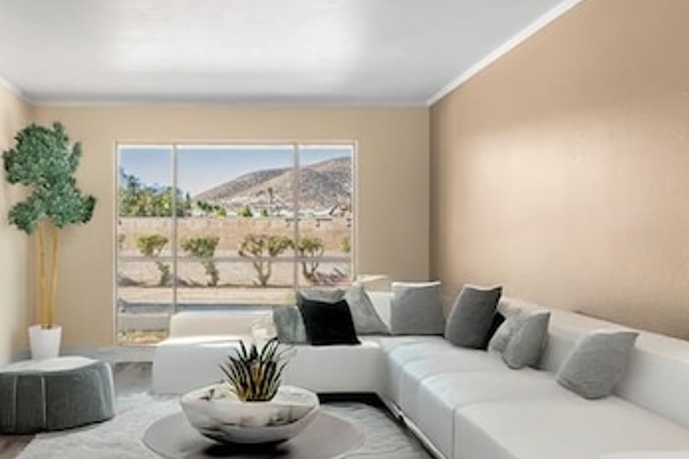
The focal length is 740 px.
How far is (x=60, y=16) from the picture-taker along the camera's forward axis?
192 inches

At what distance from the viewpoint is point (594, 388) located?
11.9 ft

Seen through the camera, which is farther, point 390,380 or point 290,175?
point 290,175

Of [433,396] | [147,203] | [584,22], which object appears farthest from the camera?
[147,203]

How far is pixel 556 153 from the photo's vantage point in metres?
5.35

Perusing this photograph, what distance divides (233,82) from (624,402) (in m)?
4.77

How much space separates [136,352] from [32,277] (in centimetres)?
140

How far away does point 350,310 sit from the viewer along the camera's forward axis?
6.05 m

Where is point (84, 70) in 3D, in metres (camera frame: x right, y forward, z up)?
(-2.32, 6.40, 1.42)

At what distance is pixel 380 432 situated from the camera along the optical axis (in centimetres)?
478

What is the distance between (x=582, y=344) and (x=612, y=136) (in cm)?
145

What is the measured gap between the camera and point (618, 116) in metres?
4.55

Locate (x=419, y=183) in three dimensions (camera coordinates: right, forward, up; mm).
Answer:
(808, 8477, 498)

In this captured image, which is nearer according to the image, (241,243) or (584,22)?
(584,22)

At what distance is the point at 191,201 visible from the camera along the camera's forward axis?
819cm

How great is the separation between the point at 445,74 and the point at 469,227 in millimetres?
1434

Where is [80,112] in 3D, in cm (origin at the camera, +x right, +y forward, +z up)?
(-288, 780, 128)

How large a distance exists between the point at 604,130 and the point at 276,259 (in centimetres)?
443

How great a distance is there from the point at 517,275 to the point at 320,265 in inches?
115

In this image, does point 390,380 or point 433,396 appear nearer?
point 433,396

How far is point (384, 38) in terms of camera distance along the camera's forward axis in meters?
5.75

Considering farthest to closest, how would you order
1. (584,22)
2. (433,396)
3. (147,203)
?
1. (147,203)
2. (584,22)
3. (433,396)

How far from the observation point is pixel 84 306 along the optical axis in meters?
7.73
